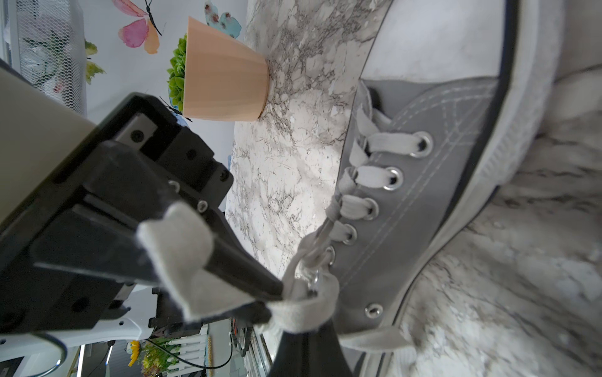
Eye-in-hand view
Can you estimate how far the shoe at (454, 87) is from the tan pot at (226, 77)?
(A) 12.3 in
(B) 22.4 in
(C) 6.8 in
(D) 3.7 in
A
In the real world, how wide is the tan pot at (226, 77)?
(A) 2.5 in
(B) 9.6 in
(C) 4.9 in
C
